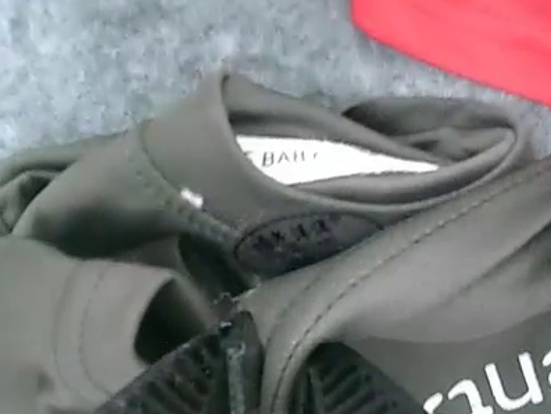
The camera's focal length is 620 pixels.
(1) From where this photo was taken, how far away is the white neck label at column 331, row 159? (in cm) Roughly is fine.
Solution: 12 cm
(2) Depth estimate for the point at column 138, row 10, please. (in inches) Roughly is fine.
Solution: 6 in
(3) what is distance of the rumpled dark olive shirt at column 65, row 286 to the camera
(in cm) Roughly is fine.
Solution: 13 cm
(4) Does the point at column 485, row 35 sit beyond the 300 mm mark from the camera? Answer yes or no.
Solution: no
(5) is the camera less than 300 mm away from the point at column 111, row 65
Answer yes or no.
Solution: yes
